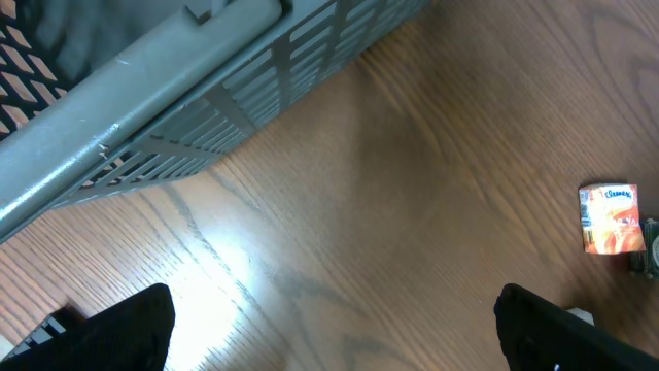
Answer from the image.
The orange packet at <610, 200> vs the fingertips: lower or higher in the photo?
higher
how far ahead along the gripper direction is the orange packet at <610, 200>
around 24.2 cm
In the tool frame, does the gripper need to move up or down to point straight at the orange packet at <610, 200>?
down
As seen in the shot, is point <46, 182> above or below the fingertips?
above
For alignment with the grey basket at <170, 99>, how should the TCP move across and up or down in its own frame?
left: 5.5 cm / up: 4.9 cm
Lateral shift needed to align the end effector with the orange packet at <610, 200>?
right: 29.8 cm
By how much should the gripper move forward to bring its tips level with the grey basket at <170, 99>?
around 4.6 cm
